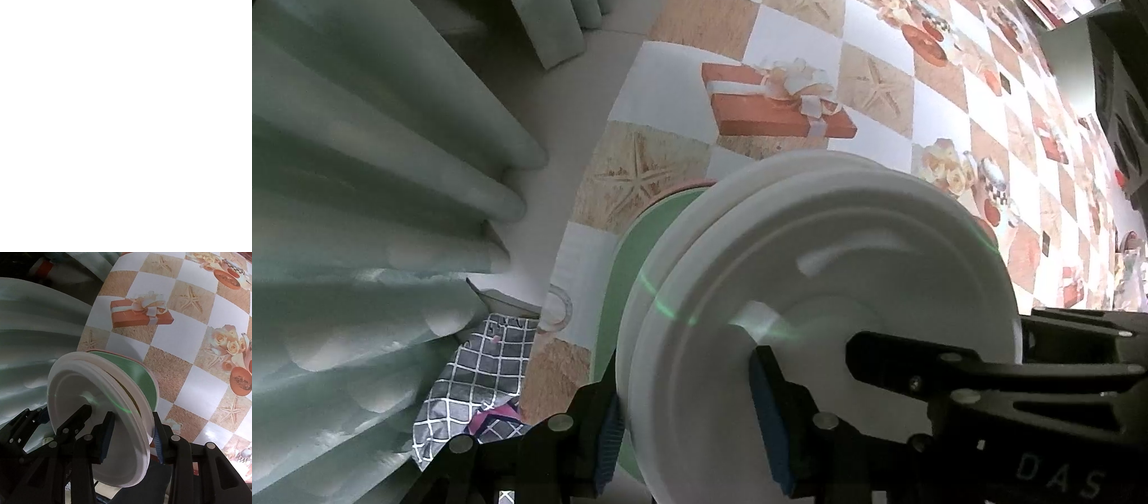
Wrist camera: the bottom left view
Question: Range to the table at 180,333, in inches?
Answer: 5.2 inches

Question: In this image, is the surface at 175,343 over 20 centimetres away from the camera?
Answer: no

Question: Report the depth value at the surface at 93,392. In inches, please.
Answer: 5.0 inches

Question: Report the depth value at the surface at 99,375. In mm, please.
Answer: 78 millimetres

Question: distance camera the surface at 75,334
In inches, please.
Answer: 20.1 inches

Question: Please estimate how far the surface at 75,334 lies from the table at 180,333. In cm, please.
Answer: 51.0 centimetres

